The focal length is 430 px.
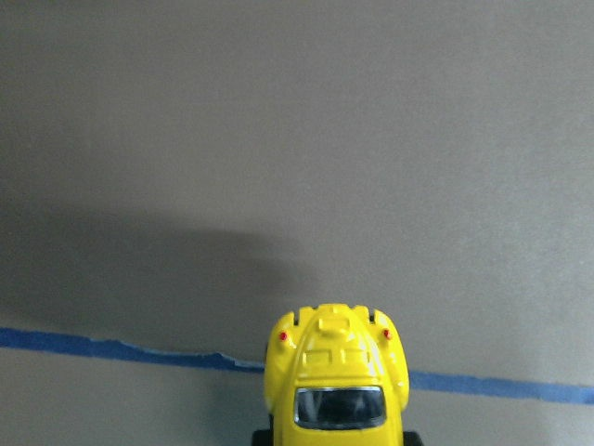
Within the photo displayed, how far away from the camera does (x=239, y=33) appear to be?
0.570 feet

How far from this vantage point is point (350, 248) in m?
0.19

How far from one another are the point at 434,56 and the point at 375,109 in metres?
0.03

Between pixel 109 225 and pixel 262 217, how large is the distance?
6.7cm

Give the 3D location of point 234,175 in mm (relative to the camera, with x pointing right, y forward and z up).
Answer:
(-27, 185, 20)

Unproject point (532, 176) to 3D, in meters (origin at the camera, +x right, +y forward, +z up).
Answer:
(0.102, 0.188, 0.020)

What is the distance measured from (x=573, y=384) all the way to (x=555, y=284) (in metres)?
0.05

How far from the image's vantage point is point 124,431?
0.21 meters

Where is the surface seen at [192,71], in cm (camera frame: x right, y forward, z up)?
(-4.3, 17.6, 6.2)

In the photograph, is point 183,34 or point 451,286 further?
point 451,286

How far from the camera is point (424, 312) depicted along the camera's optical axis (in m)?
0.20

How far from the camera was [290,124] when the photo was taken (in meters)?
0.18

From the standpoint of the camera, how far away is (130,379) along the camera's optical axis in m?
0.20

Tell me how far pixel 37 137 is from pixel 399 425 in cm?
17.7

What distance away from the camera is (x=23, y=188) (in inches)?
7.23

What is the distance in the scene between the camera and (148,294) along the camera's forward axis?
0.19 meters

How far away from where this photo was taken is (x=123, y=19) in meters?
0.17

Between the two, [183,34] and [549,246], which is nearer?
[183,34]

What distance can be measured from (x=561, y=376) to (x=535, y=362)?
1.6 cm

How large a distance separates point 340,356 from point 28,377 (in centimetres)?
16.1
